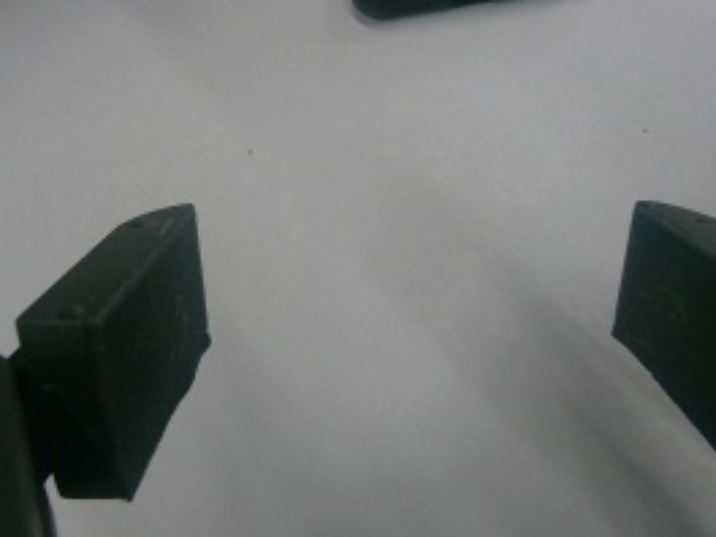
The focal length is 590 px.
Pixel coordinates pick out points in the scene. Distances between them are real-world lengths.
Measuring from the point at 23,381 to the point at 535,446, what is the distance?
0.10 metres

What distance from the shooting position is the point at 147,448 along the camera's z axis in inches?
3.24

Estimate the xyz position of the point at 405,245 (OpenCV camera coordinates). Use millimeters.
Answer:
(13, -6, 155)

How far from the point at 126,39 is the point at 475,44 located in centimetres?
13.6

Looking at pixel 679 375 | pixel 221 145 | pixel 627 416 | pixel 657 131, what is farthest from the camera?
pixel 221 145

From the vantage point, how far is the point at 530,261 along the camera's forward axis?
14.3 centimetres

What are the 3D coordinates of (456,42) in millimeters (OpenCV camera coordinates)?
(30, -68, 174)

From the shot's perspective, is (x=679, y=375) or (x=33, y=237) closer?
(x=679, y=375)

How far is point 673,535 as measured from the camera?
11.4 centimetres

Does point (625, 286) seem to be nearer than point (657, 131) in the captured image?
Yes

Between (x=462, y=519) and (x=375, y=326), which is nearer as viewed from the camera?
(x=462, y=519)

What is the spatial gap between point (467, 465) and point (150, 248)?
8.4 centimetres

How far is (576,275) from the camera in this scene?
138 mm

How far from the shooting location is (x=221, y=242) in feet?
0.57

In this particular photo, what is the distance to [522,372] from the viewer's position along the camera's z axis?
0.440 feet

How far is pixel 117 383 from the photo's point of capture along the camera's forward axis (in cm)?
7.4

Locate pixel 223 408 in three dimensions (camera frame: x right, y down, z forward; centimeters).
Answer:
(-3.5, 3.6, 15.5)

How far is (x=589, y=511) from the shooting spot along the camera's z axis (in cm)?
12.0

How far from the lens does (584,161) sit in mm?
147

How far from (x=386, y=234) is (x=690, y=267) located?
0.09 meters

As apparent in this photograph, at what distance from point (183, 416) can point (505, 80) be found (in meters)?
0.13

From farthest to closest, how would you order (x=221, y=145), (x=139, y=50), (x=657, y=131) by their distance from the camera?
(x=139, y=50) → (x=221, y=145) → (x=657, y=131)

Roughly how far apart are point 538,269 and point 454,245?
0.02m
